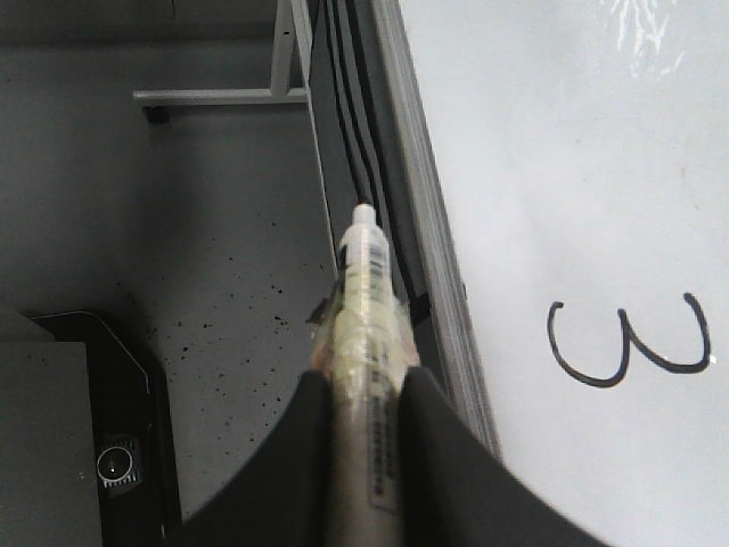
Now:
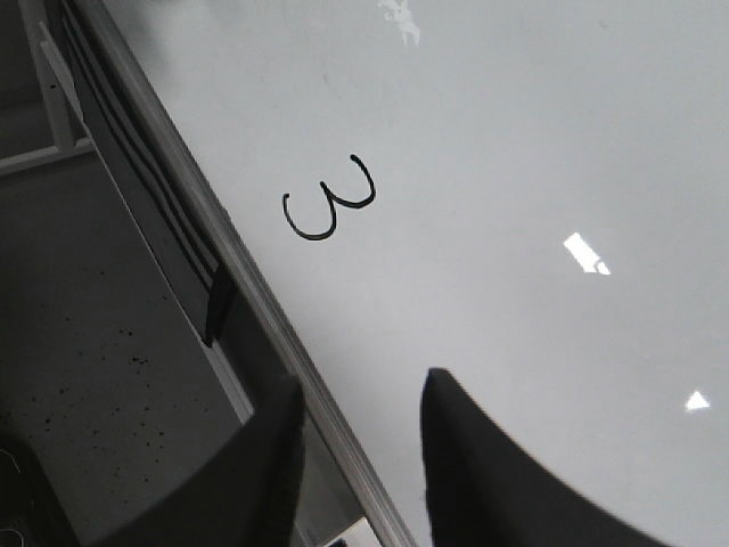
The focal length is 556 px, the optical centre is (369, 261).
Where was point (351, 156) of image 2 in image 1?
[685, 295]
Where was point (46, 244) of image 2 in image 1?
[233, 181]
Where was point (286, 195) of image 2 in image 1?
[558, 304]
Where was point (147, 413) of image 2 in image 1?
[272, 374]
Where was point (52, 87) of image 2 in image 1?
[286, 33]
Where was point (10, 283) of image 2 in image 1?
[193, 208]
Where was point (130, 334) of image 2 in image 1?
[279, 292]
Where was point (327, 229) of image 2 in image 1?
[607, 376]
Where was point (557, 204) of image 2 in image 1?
out of view
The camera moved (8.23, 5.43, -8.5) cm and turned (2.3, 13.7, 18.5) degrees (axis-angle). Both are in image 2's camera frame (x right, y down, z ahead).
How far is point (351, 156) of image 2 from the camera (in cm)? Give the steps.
In image 1: (685, 295)
Lens distortion: small
Without the rotation = (685, 295) rotated by (-2.3, -13.7, -18.5) degrees = (528, 241)
Disparity in x = 528 − 351 = 177 px
Pixels from centre = 528 − 369 = 159 px
Depth = (focal length × move right − pixels from centre × move ahead) ÷ disparity = (556 × 8.23 − 159 × (-8.5)) ÷ 177 = (4575.88 − (-1351.5)) ÷ 177 = 5927.38 ÷ 177 = 33.5 cm
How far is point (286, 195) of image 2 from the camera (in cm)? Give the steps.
In image 1: (558, 304)
Lens distortion: small
Without the rotation = (558, 304) rotated by (-2.3, -13.7, -18.5) degrees = (428, 285)
Disparity in x = 428 − 286 = 142 px
Pixels from centre = 428 − 369 = 59 px
Depth = (focal length × move right − pixels from centre × move ahead) ÷ disparity = (556 × 8.23 − 59 × (-8.5)) ÷ 142 = (4575.88 − (-501.5)) ÷ 142 = 5077.38 ÷ 142 = 35.8 cm
